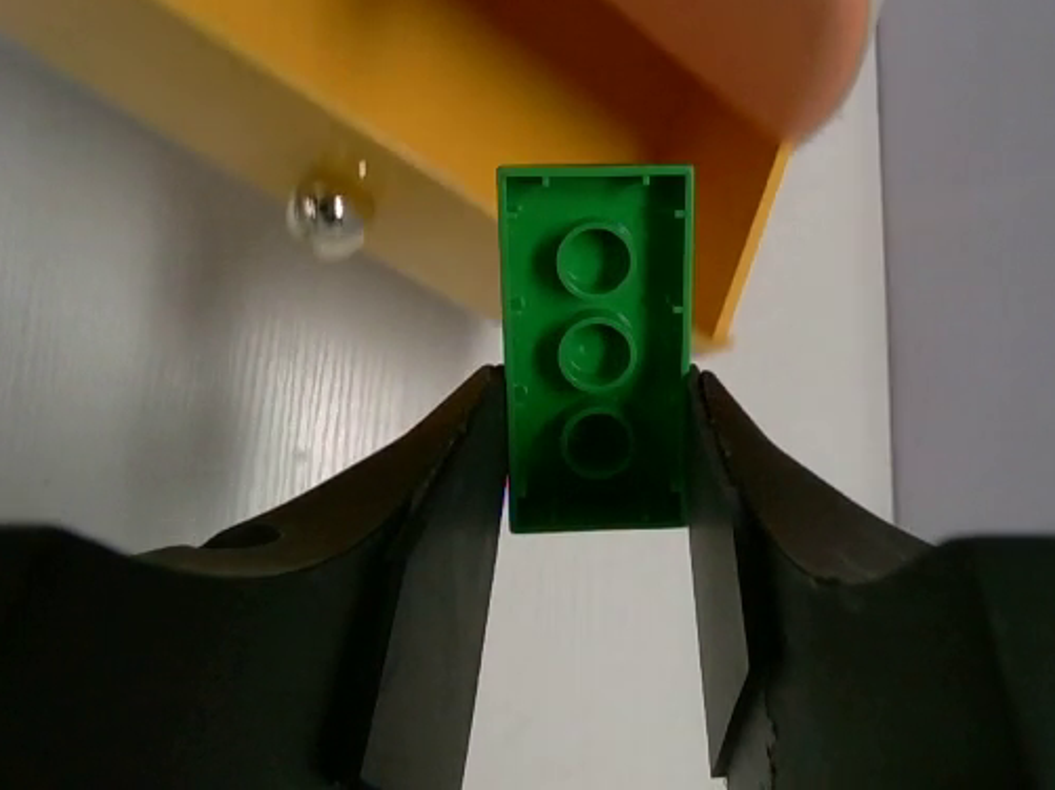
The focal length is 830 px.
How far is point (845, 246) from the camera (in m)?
0.51
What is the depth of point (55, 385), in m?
0.29
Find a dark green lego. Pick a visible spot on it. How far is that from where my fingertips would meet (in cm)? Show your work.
Where the fingertips would meet: pixel (598, 390), depth ≈ 14.9 cm
Dark green lego: pixel (597, 238), depth ≈ 13.5 cm
Ahead = object depth − fingertip depth = 13.5 − 14.9 = -1.4 cm
Right of the fingertips ≈ 0.1 cm
Down from the fingertips ≈ -2.6 cm
Distance = √(ahead² + right² + down²) = √((-1.4)² + 0.1² + (-2.6)²) = 3.0 cm
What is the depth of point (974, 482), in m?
0.47
